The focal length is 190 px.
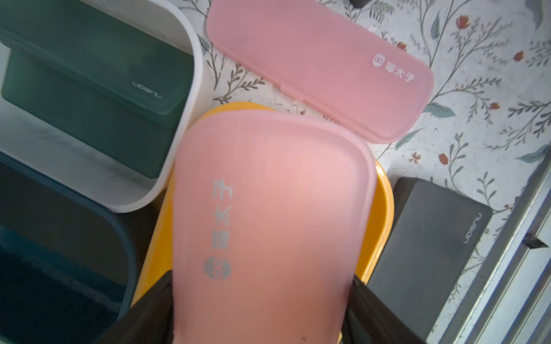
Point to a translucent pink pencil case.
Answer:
(268,207)

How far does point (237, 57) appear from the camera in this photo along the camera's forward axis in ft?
0.63

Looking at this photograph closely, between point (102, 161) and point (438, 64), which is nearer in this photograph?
point (438, 64)

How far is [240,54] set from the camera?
19.1 cm

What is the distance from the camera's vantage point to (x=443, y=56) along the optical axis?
7.23 inches

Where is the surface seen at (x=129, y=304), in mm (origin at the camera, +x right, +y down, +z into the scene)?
(-111, 106, 162)

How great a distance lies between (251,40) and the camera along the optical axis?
0.623 ft

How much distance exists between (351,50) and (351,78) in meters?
0.03

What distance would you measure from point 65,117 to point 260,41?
211mm

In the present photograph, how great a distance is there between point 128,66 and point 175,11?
60 millimetres

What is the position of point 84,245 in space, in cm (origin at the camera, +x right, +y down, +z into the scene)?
(-19.1, 7.6, 20.7)

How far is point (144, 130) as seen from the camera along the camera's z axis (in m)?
0.19

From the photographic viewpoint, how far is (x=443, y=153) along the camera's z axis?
7.43 inches

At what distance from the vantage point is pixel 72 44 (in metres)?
0.16

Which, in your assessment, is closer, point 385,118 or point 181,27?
point 181,27

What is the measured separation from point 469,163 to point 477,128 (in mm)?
32

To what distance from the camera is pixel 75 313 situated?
218 millimetres

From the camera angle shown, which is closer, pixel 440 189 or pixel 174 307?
pixel 174 307
